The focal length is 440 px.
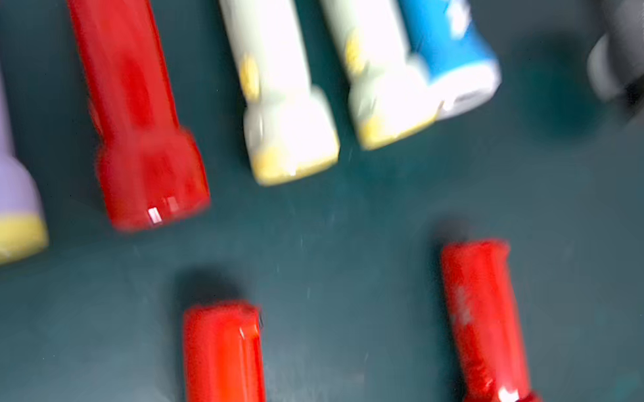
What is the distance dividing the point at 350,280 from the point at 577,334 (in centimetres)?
19.7

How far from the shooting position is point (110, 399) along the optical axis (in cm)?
19.5

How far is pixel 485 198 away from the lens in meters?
0.32

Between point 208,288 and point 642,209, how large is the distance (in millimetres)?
374

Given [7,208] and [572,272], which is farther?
[572,272]

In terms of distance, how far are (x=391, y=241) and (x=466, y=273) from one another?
0.05 metres

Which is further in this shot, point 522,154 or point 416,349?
point 522,154

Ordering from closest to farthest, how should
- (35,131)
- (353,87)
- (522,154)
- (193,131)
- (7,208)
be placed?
(7,208), (35,131), (193,131), (353,87), (522,154)

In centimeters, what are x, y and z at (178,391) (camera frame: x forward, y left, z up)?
(21.0, 7.1, -8.8)

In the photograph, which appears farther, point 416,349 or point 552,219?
point 552,219

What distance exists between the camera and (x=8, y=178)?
0.16 m

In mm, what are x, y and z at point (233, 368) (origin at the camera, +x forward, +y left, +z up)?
(187, 39, -67)

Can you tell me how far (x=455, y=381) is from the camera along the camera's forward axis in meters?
0.29

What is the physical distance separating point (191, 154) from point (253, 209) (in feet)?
0.20

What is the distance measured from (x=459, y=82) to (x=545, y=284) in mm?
165

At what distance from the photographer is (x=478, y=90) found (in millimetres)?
265

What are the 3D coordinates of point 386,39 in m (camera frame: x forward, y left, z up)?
(0.245, -0.033, 0.082)

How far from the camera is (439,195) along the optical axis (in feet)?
0.99

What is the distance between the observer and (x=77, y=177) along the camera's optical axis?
199 mm

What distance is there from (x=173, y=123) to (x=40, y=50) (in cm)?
7.6

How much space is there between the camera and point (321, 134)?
213 millimetres

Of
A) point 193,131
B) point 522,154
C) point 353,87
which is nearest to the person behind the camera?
point 193,131

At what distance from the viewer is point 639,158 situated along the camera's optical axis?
40.9 centimetres
